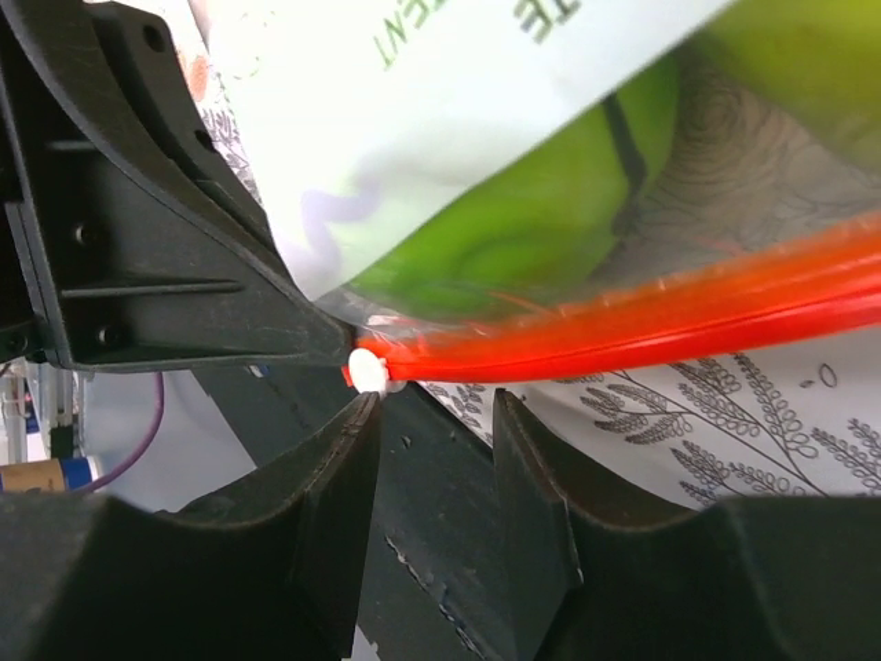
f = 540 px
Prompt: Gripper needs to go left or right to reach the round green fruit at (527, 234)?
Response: Right

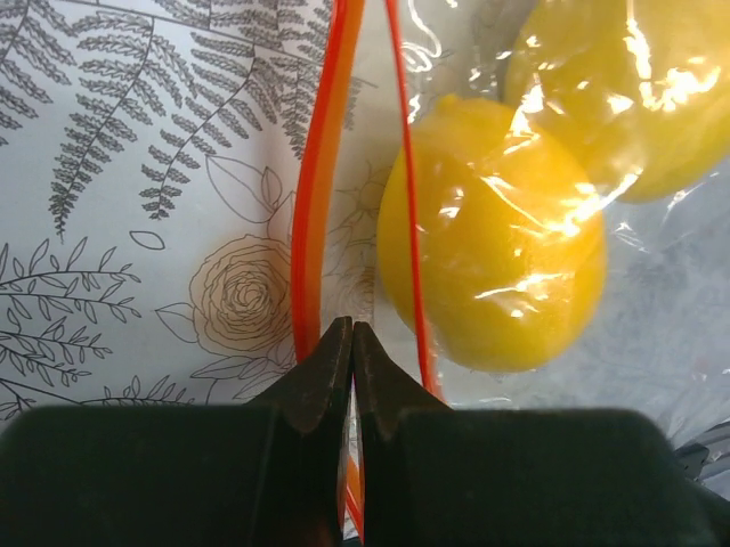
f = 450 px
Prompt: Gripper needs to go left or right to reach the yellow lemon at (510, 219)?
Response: Right

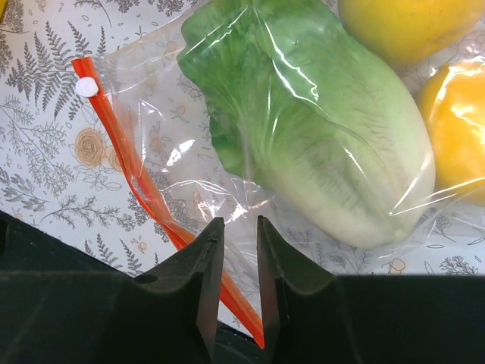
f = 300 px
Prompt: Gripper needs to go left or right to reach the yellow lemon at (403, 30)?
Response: Right

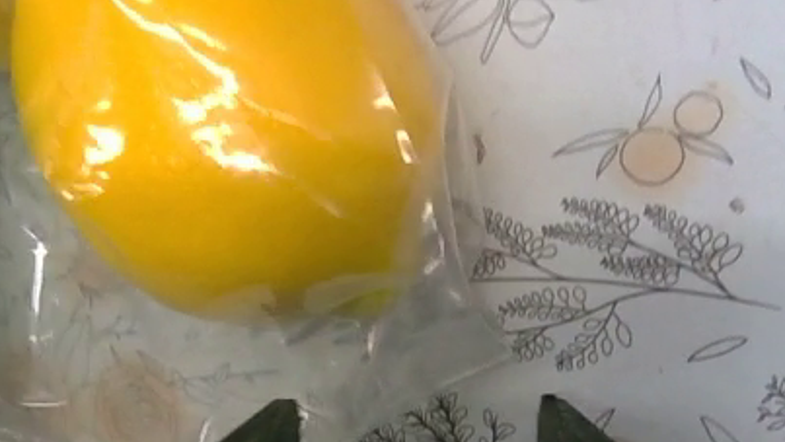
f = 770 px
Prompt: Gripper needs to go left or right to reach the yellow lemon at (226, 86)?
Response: Left

